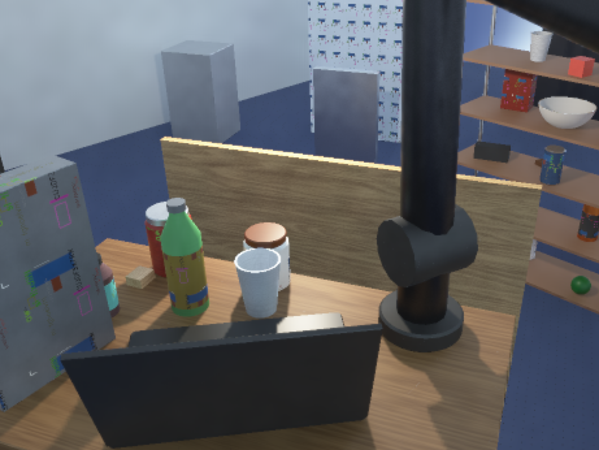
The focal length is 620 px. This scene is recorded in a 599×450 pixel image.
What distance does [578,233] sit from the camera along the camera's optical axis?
2105mm

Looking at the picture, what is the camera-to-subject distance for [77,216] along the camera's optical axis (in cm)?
89.6

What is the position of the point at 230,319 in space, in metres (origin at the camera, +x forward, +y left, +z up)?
(1.053, 0.115, -0.159)

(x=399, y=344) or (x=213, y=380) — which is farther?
(x=399, y=344)

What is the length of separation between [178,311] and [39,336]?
232 mm

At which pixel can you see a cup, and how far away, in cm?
(259, 282), 100.7 cm

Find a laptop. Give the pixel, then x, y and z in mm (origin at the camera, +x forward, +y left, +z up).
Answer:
[228,379], at (725, 82, -179)

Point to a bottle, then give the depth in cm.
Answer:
(183, 262), 101.1 cm

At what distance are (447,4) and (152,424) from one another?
0.635 metres

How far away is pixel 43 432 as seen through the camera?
2.790ft

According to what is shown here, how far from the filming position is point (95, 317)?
0.973 meters

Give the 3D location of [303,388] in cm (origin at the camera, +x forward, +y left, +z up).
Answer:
(76.0, -0.5, -20.0)

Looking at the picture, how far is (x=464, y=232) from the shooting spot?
2.969 ft

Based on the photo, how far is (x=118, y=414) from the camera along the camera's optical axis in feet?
2.481

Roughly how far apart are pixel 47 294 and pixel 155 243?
0.267 m

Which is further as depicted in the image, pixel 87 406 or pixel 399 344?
pixel 399 344

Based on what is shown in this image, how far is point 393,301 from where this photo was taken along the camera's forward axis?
1.021m

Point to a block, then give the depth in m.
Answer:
(140,277), 1.141 m

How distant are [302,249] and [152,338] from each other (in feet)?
1.728

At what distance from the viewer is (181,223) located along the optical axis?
39.19 inches
